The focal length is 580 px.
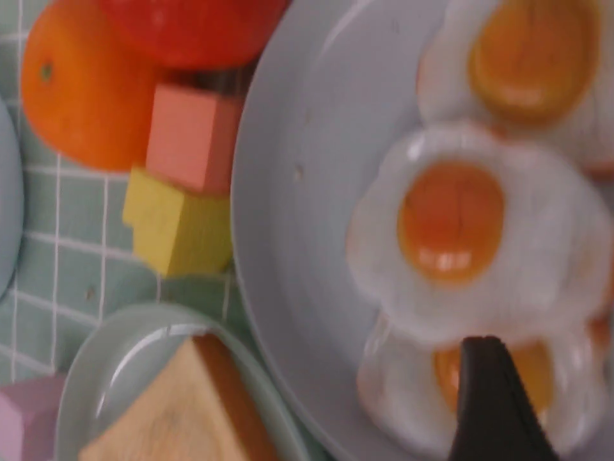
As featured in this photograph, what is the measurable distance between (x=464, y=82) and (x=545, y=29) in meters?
0.03

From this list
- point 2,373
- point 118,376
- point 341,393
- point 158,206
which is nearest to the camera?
point 341,393

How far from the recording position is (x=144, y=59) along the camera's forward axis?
0.24 metres

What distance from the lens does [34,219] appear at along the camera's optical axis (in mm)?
379

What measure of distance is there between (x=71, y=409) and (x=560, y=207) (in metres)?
0.28

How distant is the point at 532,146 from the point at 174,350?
194 millimetres

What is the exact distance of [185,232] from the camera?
0.24 m

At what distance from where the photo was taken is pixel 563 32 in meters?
0.16

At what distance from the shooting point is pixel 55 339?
0.37m

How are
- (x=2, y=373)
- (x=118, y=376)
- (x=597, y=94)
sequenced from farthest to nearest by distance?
(x=2, y=373), (x=118, y=376), (x=597, y=94)

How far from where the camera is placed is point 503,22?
173mm

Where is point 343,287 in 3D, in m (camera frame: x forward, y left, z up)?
(0.221, -0.014, -0.022)

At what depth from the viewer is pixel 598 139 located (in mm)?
159

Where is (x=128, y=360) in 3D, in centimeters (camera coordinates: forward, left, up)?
(30.7, 9.2, -6.7)

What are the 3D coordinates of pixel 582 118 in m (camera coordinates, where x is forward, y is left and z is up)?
(0.162, -0.079, 0.032)

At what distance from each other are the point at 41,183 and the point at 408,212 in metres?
0.27

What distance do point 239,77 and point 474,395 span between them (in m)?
0.17

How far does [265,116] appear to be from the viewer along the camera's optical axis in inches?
9.01

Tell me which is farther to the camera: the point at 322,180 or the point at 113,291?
the point at 113,291

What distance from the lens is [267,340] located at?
22.9cm

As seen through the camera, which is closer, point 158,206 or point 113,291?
point 158,206

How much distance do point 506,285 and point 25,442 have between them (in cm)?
28.0

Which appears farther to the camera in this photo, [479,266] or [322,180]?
[322,180]
